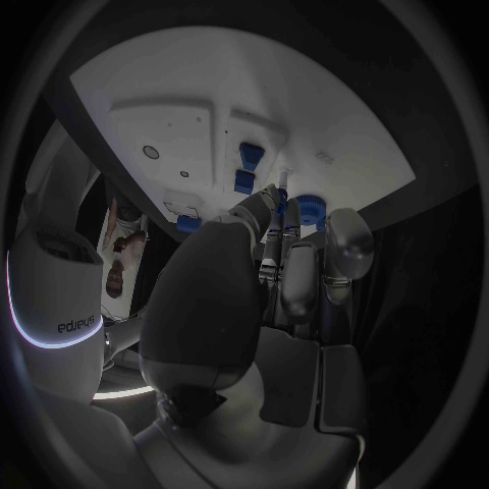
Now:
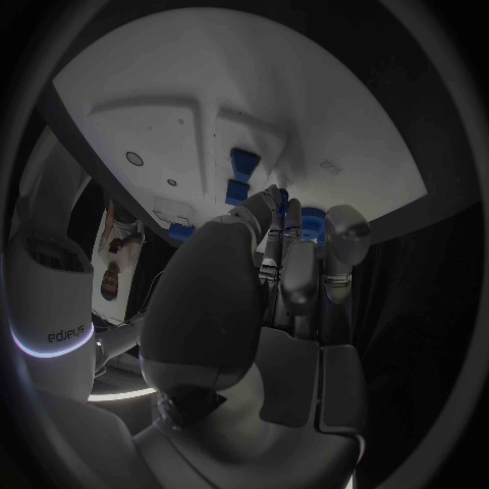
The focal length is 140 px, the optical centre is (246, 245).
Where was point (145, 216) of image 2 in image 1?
[152, 210]
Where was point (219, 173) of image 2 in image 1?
[228, 165]
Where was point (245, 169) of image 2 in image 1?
[251, 160]
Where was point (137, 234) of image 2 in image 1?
[140, 232]
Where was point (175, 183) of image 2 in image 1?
[187, 175]
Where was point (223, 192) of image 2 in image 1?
[231, 181]
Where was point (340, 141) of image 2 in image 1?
[332, 134]
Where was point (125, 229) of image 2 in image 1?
[128, 228]
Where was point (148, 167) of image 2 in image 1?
[162, 160]
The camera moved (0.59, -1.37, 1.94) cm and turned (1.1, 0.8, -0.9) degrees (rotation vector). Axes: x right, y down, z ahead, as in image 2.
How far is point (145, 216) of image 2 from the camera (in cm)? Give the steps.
In image 1: (152, 210)
Lens distortion: too large to triangulate
Depth by eye: about 32.5 cm
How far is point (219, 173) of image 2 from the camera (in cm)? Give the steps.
In image 1: (228, 165)
Lens distortion: too large to triangulate
Depth by eye: about 13.0 cm
